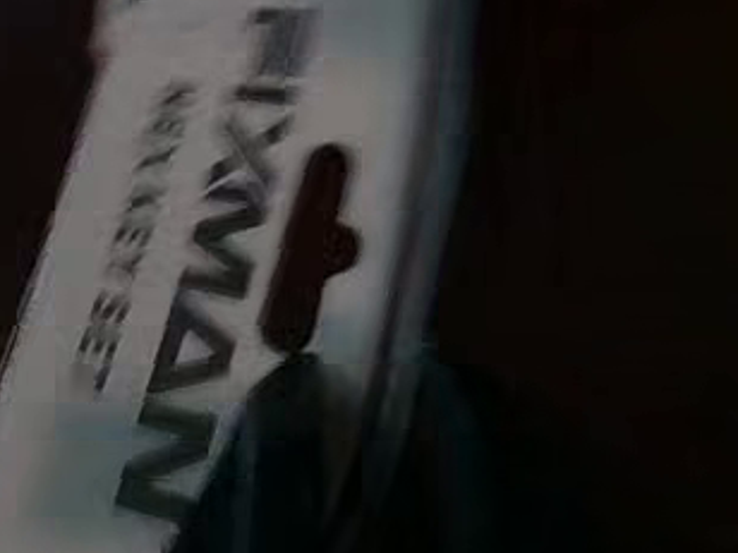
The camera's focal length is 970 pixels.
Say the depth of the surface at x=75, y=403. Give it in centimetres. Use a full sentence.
From where the picture was taken, the surface at x=75, y=403 is about 11.6 cm away.
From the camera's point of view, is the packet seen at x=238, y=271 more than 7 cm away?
yes
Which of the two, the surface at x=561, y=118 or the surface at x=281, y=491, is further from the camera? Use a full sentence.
Of the surface at x=561, y=118 and the surface at x=281, y=491, the one with the larger depth is the surface at x=561, y=118.
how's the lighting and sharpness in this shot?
it's very dim and pretty blurry.
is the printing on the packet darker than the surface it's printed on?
yes, the printing is dark on a paler surface.
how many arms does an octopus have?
an octopus has eight arms.
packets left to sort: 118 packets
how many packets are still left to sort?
there are 118 packets left to sort.
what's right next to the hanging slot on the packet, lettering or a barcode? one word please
lettering
